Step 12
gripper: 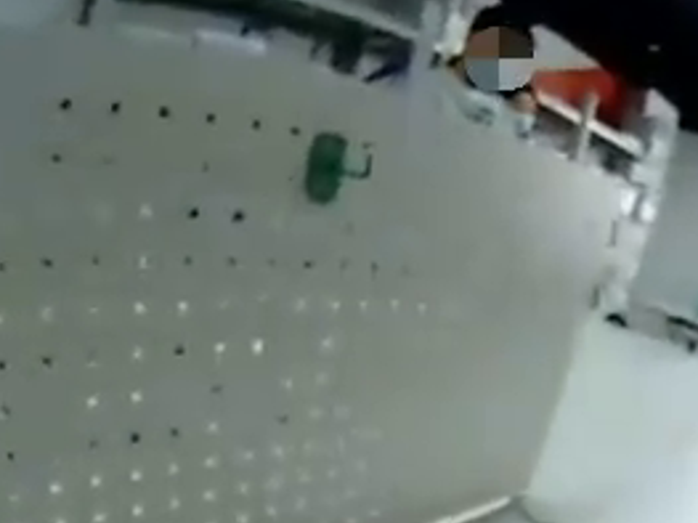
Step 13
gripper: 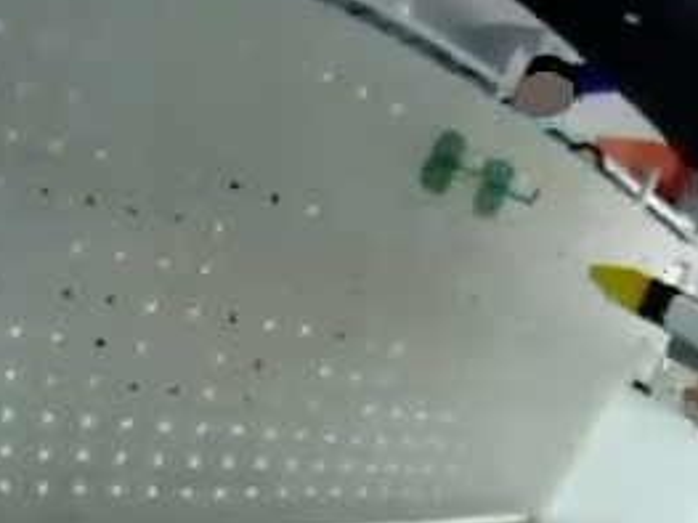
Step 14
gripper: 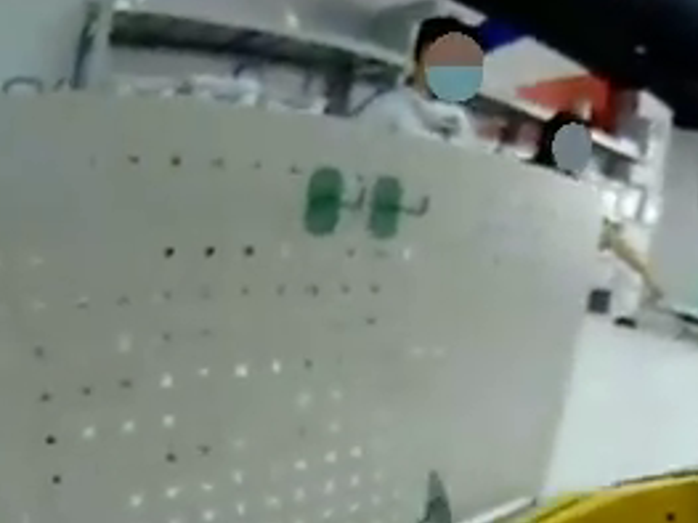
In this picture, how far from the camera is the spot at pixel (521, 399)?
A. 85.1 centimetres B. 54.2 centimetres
B

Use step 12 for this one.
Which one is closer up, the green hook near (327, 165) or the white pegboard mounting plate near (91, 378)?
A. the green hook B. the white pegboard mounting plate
B

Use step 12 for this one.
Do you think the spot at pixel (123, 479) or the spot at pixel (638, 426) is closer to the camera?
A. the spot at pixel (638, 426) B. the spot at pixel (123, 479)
B

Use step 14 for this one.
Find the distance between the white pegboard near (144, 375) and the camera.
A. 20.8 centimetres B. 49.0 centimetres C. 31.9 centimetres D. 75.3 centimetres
C

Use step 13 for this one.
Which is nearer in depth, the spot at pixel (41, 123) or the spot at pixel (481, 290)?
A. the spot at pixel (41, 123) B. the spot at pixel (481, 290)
A

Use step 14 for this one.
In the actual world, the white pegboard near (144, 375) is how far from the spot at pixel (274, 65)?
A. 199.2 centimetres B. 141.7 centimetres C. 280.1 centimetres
C

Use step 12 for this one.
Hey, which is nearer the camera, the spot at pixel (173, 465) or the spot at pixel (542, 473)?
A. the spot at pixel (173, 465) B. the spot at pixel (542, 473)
A

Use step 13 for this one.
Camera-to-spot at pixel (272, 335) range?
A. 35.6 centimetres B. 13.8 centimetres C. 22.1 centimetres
A

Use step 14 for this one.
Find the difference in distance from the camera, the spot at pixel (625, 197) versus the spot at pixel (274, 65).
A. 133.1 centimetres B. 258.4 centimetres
A

